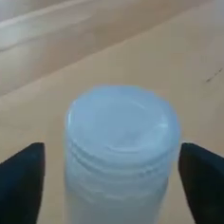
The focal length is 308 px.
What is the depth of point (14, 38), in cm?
25.0
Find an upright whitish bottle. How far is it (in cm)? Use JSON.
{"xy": [118, 175], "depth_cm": 8.3}
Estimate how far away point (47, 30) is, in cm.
26.2
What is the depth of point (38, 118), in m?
0.177
